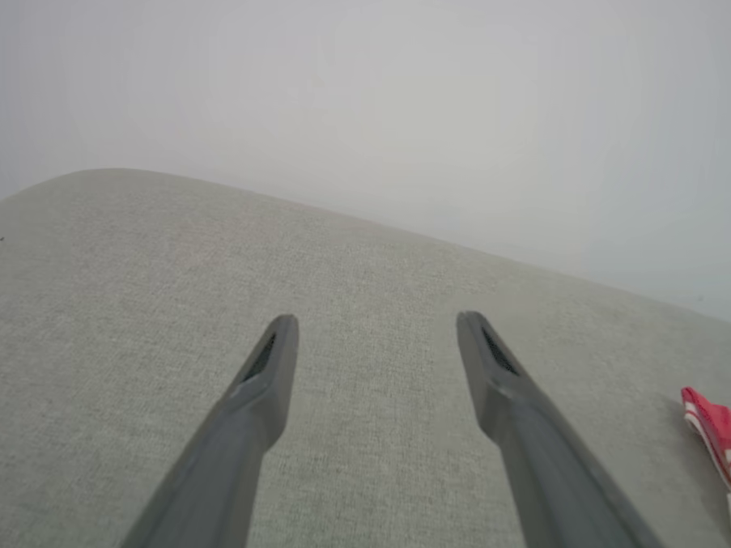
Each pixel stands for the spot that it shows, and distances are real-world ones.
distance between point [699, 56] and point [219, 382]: 67 cm
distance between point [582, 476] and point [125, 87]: 64 cm
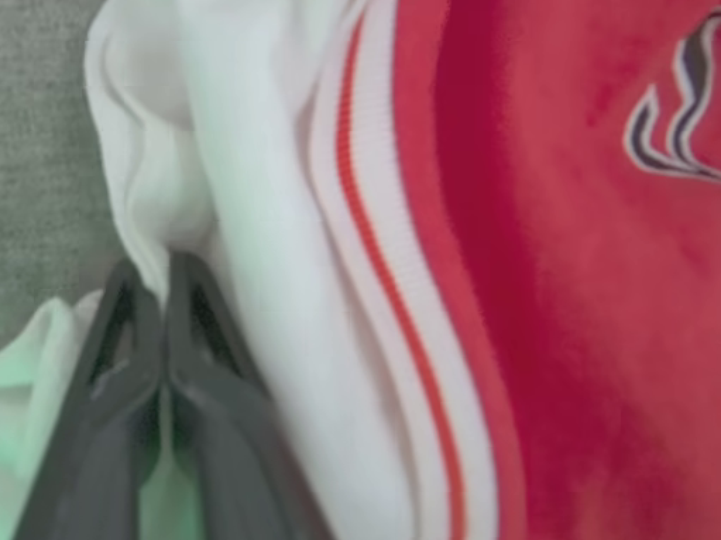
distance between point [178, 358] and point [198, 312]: 1 cm
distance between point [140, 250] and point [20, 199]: 2 cm
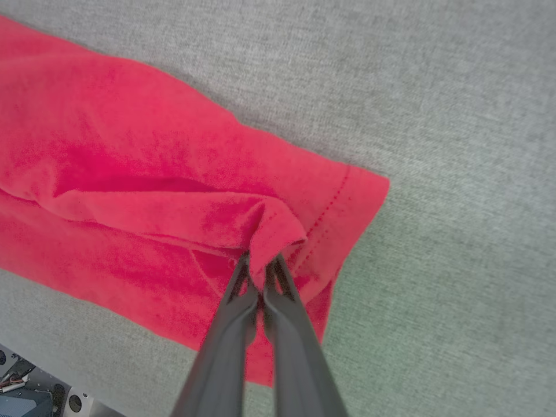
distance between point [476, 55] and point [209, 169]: 12 cm
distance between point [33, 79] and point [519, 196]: 23 cm
